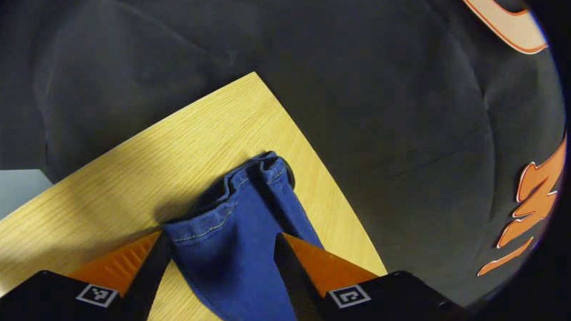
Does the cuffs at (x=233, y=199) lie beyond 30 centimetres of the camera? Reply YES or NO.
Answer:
NO.
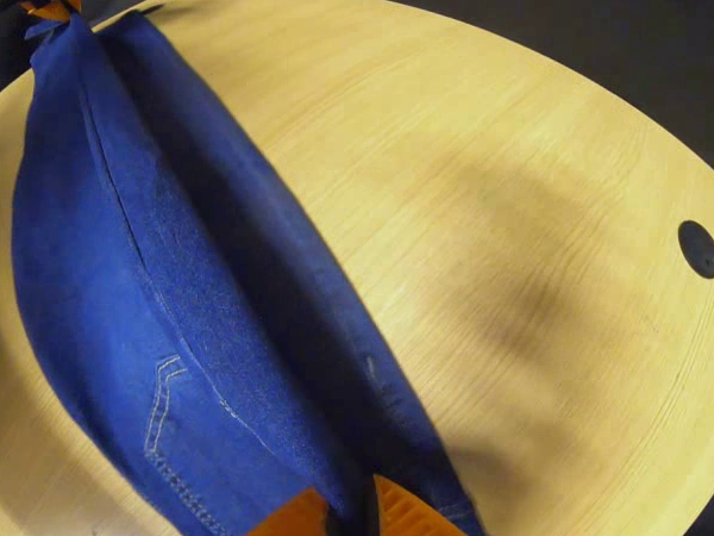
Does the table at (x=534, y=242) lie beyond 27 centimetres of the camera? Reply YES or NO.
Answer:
NO.
